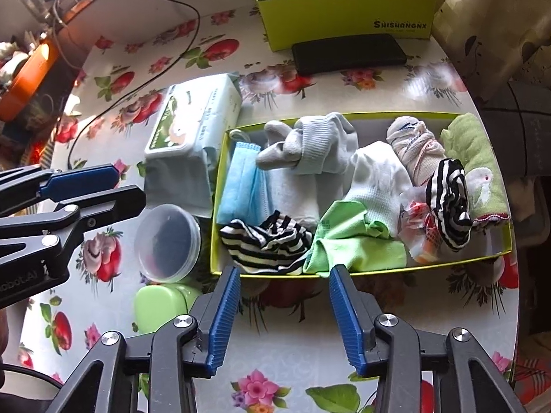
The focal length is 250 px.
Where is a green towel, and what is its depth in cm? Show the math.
Position in the image: (346, 239)
Endpoints: (347, 201), (355, 271)
Size in pixels = sqrt((355 - 347)**2 + (271 - 201)**2) = 70 px
Real size ~ 5.8 cm
Distance = focal length * real size / size in pixels = 250 * 5.8 / 70 = 20.7 cm
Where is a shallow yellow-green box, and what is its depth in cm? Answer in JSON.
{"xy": [401, 12], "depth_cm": 26.9}
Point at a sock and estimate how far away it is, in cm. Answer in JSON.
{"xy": [417, 146], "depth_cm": 20.2}
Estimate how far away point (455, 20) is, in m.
0.251
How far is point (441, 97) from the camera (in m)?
0.265
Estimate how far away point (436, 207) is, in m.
0.173
